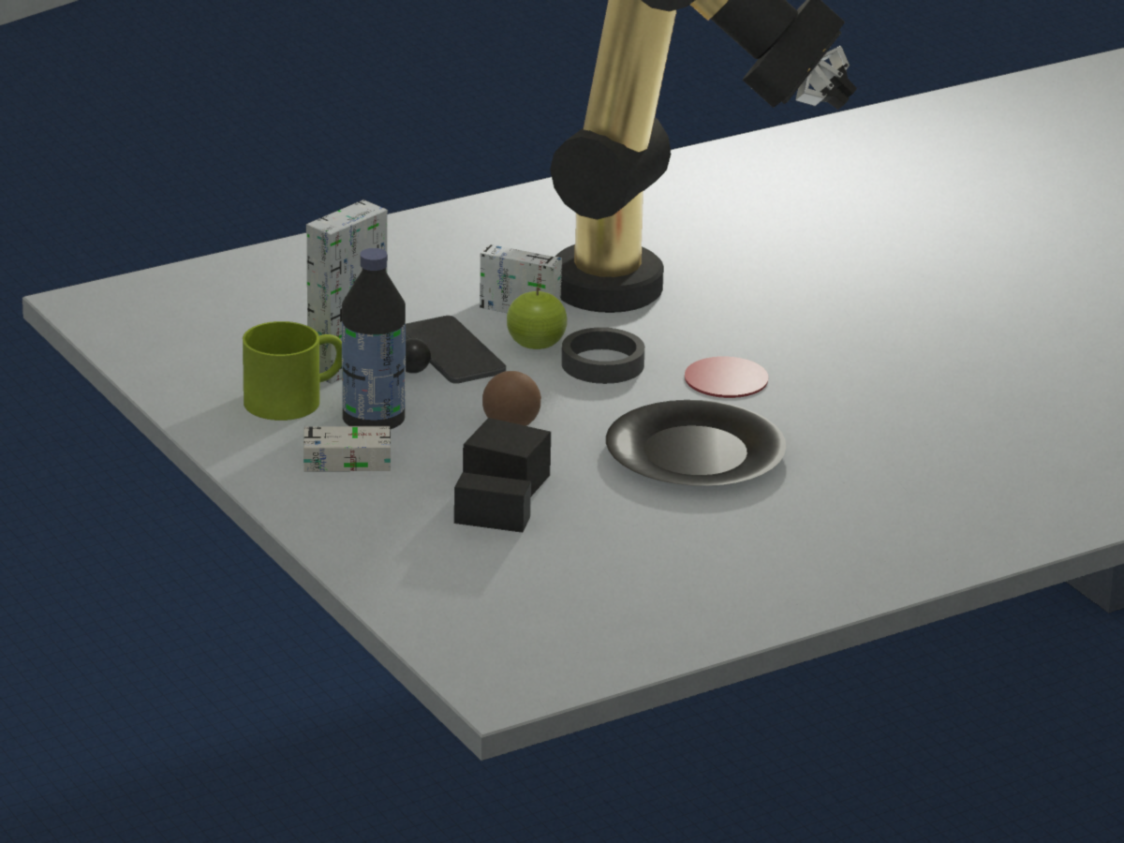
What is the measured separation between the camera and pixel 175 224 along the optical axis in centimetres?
682.5

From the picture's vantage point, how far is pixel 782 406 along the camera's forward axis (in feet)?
13.897

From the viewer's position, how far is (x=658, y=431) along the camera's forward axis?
4.168 meters

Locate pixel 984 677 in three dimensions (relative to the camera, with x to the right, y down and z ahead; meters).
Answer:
(0.620, 0.376, 5.519)

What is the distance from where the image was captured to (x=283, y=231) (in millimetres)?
6808

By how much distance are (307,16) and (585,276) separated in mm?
3393

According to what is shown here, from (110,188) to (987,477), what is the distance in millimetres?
3172

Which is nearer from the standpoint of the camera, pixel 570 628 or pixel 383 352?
pixel 570 628

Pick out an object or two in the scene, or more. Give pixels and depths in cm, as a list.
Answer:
- plate (695,442): 414.8 cm
- box (347,449): 406.5 cm

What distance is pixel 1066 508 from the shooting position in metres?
4.046

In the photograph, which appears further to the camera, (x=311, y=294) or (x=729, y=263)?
(x=729, y=263)

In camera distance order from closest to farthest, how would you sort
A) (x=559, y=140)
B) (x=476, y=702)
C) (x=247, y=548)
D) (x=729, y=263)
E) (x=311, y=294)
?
1. (x=476, y=702)
2. (x=311, y=294)
3. (x=729, y=263)
4. (x=247, y=548)
5. (x=559, y=140)

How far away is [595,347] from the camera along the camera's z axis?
4348 mm

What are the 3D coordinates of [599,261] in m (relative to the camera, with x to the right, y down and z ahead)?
(0.045, -0.188, 4.432)

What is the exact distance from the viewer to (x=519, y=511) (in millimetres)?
3958

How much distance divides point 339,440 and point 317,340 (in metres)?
0.151

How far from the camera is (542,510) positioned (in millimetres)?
4014

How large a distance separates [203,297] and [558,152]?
17.99 inches
